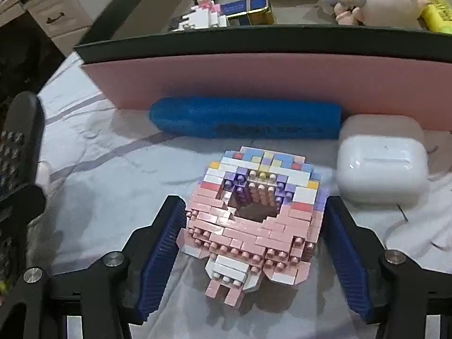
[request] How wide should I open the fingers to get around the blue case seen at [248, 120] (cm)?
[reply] around 2.1 centimeters
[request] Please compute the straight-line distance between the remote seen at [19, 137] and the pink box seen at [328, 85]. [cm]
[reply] around 16.1 centimeters
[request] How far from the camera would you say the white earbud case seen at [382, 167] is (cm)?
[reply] around 11.2 centimeters
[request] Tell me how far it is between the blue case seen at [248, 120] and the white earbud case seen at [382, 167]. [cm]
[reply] around 6.6 centimeters
